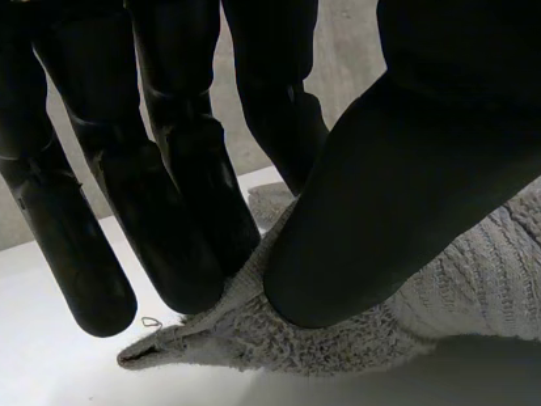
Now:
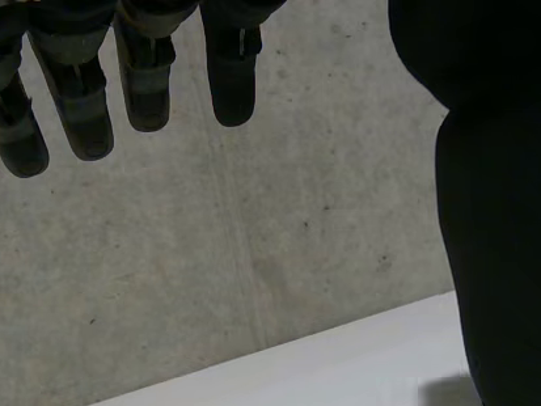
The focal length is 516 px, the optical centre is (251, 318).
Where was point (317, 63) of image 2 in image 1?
out of view
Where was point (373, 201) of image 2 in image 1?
out of view
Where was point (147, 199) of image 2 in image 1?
out of view
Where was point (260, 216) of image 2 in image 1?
out of view
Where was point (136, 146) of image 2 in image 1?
out of view
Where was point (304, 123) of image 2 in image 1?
out of view
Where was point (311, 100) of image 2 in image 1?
out of view
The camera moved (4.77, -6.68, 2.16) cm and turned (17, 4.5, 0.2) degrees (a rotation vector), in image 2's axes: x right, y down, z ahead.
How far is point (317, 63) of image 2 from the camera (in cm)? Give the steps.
In image 1: out of view, so can't triangulate
Depth by eye ≈ 69.5 cm
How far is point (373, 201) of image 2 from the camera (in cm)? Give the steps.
In image 1: out of view, so can't triangulate
Depth by eye ≈ 74.5 cm
